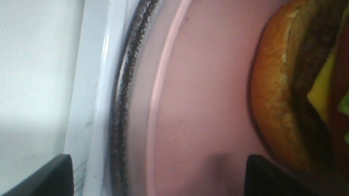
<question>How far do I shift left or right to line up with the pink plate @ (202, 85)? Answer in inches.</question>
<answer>Looks like 0.9 in to the right.</answer>
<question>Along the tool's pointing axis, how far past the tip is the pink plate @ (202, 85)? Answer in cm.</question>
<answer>4.2 cm along the approach axis.</answer>
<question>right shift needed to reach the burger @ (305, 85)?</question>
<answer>yes</answer>
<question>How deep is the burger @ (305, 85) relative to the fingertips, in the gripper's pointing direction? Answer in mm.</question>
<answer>Roughly 34 mm.</answer>
